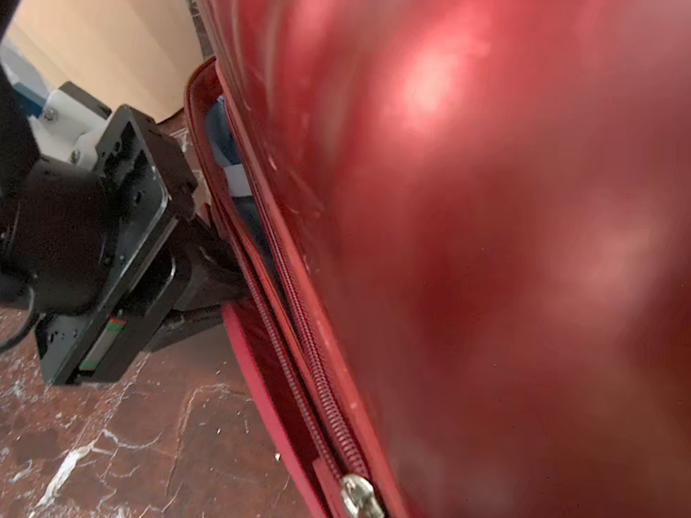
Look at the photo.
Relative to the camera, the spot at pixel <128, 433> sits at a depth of 31.0 centimetres.
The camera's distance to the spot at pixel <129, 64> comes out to 50.0 centimetres.
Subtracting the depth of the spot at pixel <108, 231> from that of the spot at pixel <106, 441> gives 11.8 centimetres.
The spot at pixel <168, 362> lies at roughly 34.1 centimetres from the camera.
